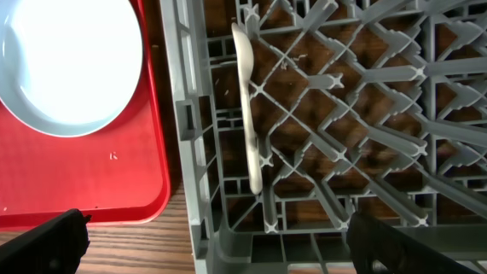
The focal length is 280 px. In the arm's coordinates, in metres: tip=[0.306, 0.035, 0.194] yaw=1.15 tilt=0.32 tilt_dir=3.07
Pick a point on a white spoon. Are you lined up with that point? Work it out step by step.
White spoon: pixel (246, 105)
Spot straight below the gripper: (238, 132)
Error right in the picture ≈ 0.008 m
Error up in the picture ≈ 0.030 m
Picture right, in the arm's axes = (cos(yaw), sin(yaw)) = (cos(1.15), sin(1.15)) = (0.408, 0.913)
Picture up, in the arm's axes = (-sin(yaw), cos(yaw)) = (-0.913, 0.408)
Move = error right · picture right + error up · picture up = 0.008 · (0.408, 0.913) + 0.030 · (-0.913, 0.408) = (-0.024, 0.020) m
Goal = tip + move = (0.306, 0.035) + (-0.024, 0.020) = (0.282, 0.055) m
Length of the move = √((-0.024)² + 0.020²) = 0.031 m
Lined up (within 0.02 m)? 0.031 ≥ 0.02, so no
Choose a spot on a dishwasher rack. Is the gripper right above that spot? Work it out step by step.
Dishwasher rack: pixel (201, 182)
Spot straight below the gripper: (238, 132)
Error right in the picture ≈ -0.025 m
Error up in the picture ≈ -0.029 m
Picture right, in the arm's axes = (cos(yaw), sin(yaw)) = (cos(1.15), sin(1.15)) = (0.408, 0.913)
Picture up, in the arm's axes = (-sin(yaw), cos(yaw)) = (-0.913, 0.408)
Move = error right · picture right + error up · picture up = -0.025 · (0.408, 0.913) + (-0.029) · (-0.913, 0.408) = (0.016, -0.035) m
Goal = tip + move = (0.306, 0.035) + (0.016, -0.035) = (0.322, 0.000) m
Length of the move = √(0.016² + (-0.035)²) = 0.038 m
Lined up (within 0.02 m)? 0.038 ≥ 0.02, so no
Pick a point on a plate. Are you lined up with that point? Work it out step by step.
Plate: pixel (66, 50)
Spot straight below the gripper: (238, 132)
Error right in the picture ≈ -0.193 m
Error up in the picture ≈ 0.084 m
Picture right, in the arm's axes = (cos(yaw), sin(yaw)) = (cos(1.15), sin(1.15)) = (0.408, 0.913)
Picture up, in the arm's axes = (-sin(yaw), cos(yaw)) = (-0.913, 0.408)
Move = error right · picture right + error up · picture up = -0.193 · (0.408, 0.913) + 0.084 · (-0.913, 0.408) = (-0.155, -0.142) m
Goal = tip + move = (0.306, 0.035) + (-0.155, -0.142) = (0.151, -0.107) m
Length of the move = √((-0.155)² + (-0.142)²) = 0.210 m
Lined up (within 0.02 m)? 0.210 ≥ 0.02, so no
